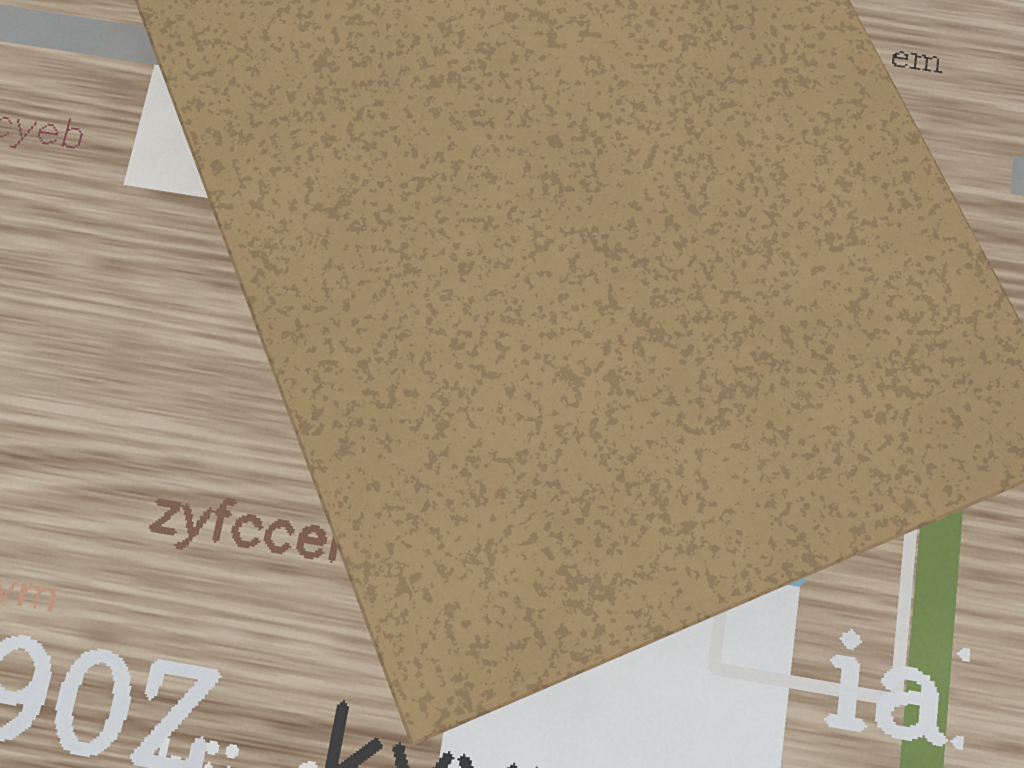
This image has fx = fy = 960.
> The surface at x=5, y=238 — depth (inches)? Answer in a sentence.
From the lens, the surface at x=5, y=238 is about 9.1 inches away.
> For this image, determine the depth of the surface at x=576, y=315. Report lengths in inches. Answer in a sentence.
The surface at x=576, y=315 sits 7.8 inches from the camera.
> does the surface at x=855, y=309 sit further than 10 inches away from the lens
no
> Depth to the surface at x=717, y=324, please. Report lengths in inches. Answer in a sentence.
The picture puts the surface at x=717, y=324 at a depth of 7.8 inches.
